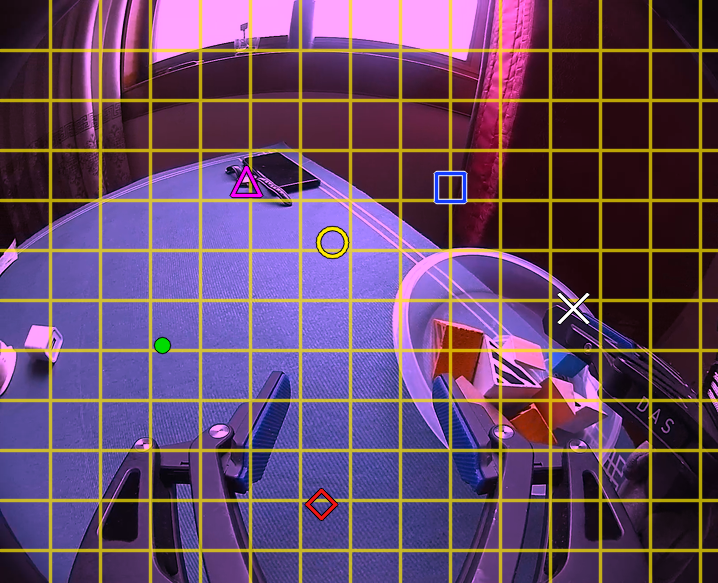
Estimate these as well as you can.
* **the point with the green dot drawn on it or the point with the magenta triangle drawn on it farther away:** the point with the magenta triangle drawn on it
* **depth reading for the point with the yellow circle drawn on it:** 282mm
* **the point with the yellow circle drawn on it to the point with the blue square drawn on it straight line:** 568mm
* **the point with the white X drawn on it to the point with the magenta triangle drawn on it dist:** 446mm
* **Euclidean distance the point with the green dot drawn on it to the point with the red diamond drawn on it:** 159mm
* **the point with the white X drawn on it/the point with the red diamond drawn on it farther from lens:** the point with the white X drawn on it
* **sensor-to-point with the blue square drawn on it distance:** 698mm
